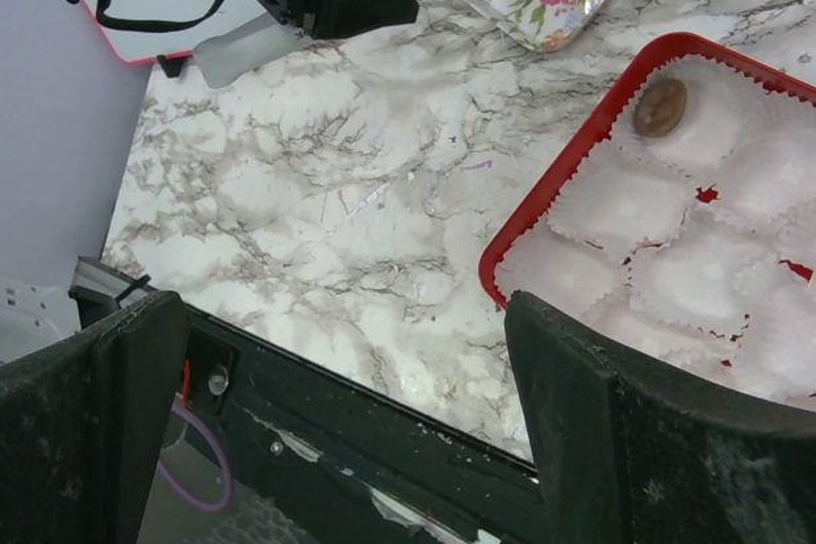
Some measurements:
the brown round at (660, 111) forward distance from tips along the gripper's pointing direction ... 19.4 centimetres
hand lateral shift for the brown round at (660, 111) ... right 18.5 centimetres
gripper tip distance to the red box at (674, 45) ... 27.4 centimetres
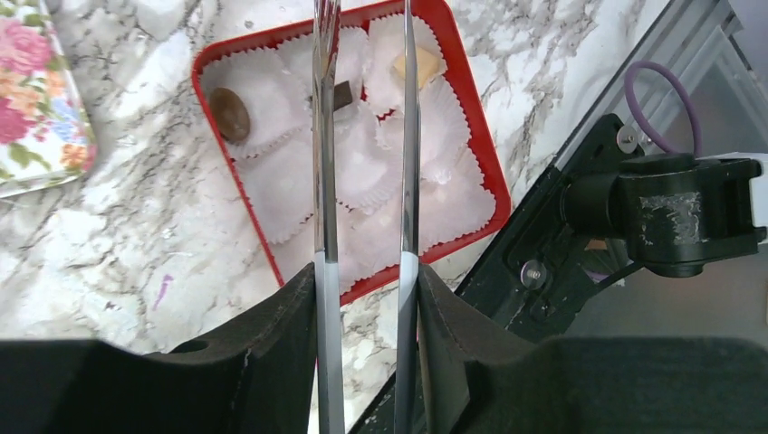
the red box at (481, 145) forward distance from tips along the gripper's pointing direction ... 16.6 centimetres
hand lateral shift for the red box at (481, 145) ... right 8.3 centimetres
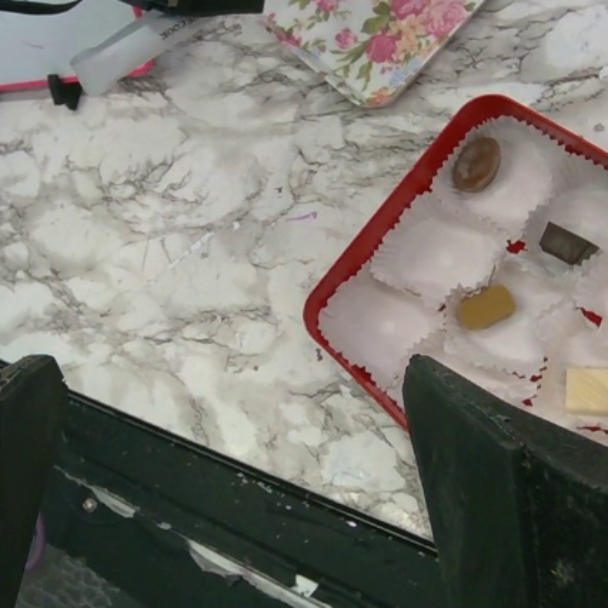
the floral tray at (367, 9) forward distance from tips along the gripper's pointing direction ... 39.5 centimetres
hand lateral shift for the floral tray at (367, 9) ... right 9.6 centimetres
